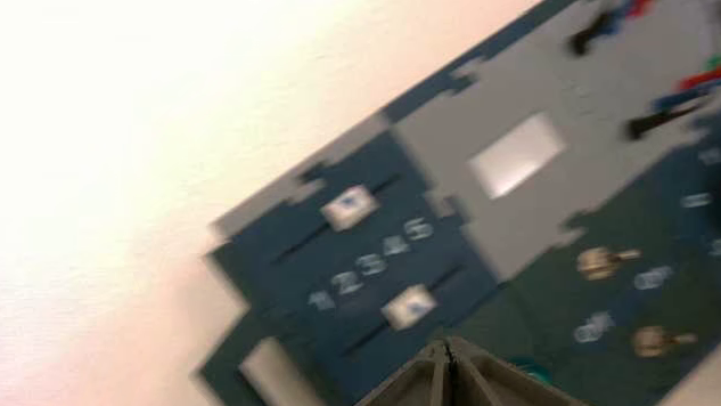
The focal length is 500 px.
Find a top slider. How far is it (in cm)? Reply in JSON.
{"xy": [349, 205], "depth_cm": 24.2}
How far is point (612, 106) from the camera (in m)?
0.271
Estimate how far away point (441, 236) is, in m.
0.250
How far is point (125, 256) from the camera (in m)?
0.301
